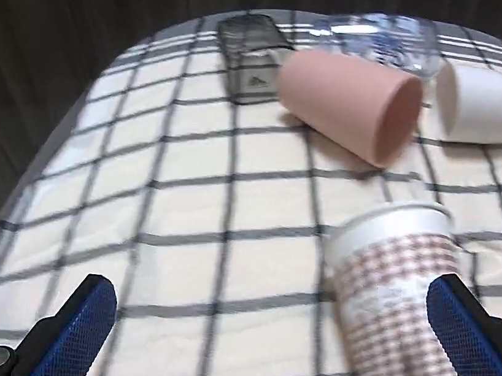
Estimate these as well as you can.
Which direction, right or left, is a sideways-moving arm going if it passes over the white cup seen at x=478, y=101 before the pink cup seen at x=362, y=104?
left
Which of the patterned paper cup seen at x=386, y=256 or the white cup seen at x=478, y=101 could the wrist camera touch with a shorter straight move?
the patterned paper cup
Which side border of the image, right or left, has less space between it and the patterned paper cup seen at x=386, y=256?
right
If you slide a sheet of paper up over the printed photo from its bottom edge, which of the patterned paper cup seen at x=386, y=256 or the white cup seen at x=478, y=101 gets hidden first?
the patterned paper cup
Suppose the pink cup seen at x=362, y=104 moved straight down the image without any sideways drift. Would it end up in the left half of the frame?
no
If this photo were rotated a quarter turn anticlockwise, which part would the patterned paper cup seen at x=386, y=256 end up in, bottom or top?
top
